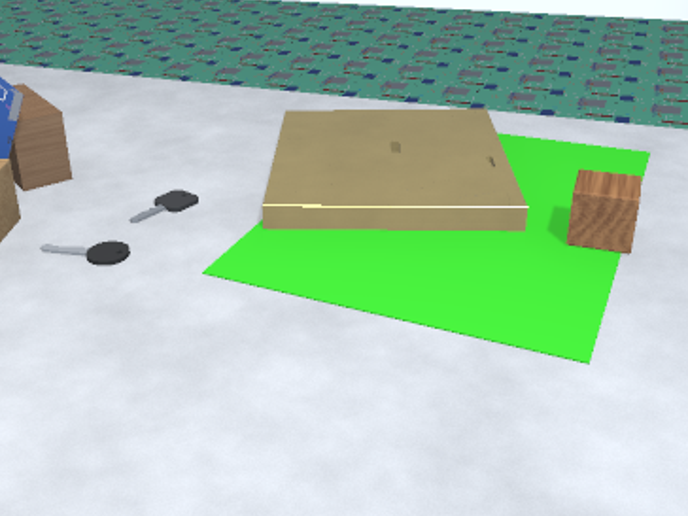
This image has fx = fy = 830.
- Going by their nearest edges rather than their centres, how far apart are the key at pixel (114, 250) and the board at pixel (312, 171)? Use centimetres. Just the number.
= 8.7
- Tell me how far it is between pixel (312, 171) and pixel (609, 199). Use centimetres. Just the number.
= 19.6
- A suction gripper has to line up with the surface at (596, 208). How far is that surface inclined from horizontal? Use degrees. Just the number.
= 90
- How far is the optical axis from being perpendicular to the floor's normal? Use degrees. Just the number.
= 29
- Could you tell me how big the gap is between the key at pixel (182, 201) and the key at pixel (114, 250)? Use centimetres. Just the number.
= 3.1
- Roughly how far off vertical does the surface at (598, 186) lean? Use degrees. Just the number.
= 88
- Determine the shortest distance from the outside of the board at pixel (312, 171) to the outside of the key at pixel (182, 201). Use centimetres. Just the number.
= 5.1
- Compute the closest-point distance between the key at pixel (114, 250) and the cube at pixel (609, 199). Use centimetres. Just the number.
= 26.9
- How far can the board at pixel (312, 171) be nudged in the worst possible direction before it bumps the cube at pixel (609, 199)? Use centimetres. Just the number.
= 2.5
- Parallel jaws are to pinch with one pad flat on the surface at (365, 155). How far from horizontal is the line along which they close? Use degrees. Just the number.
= 90
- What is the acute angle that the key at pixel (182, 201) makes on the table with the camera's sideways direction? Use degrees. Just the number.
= 52
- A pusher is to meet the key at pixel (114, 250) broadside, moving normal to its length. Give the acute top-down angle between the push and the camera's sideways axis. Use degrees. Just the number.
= 71
